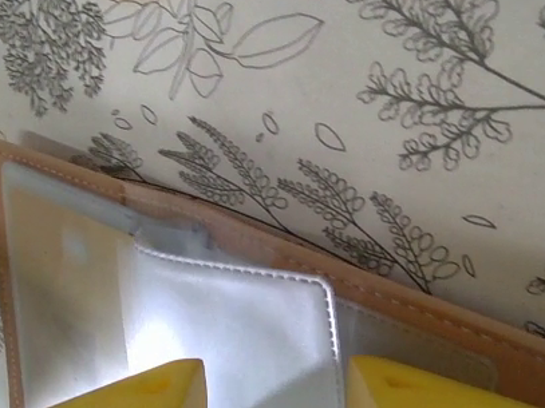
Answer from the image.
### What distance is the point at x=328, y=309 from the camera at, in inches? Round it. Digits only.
4

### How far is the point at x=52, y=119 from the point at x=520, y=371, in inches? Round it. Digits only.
5

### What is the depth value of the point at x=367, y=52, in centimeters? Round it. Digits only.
9

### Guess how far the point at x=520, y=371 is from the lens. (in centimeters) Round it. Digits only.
8

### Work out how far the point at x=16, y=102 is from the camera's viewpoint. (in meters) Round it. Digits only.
0.15

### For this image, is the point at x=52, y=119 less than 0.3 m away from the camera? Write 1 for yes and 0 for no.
1

